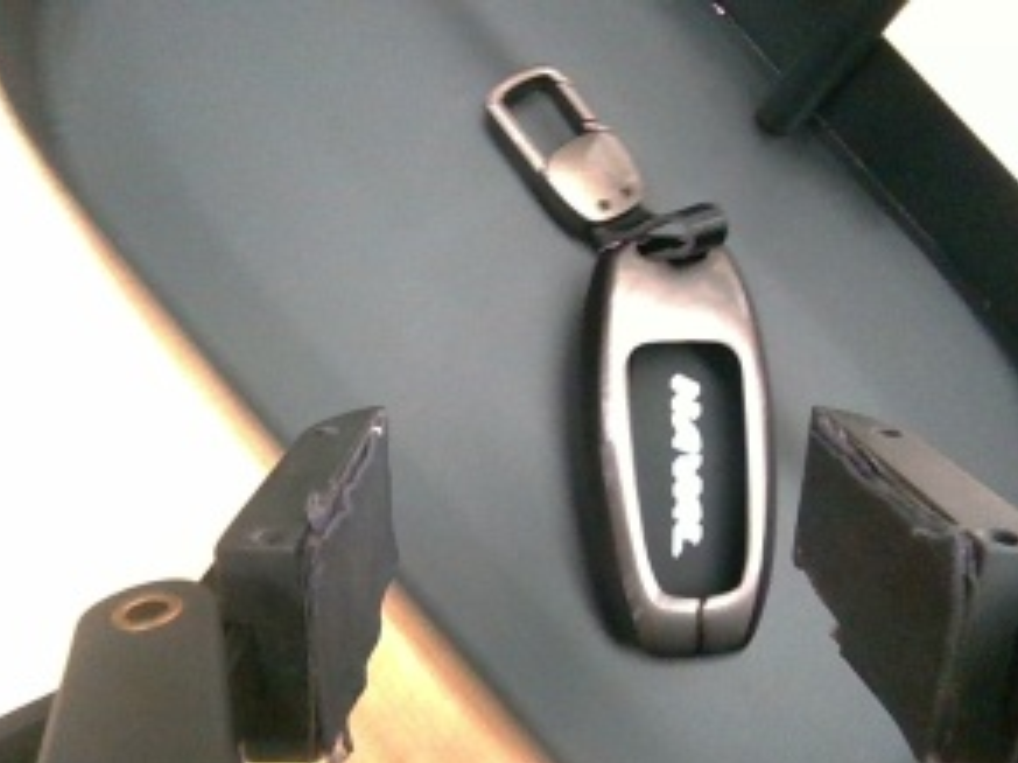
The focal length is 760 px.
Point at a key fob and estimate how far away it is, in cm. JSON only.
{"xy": [676, 428], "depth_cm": 16.2}
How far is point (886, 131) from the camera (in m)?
0.182
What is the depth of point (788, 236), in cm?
19.0
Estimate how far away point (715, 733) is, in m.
0.167
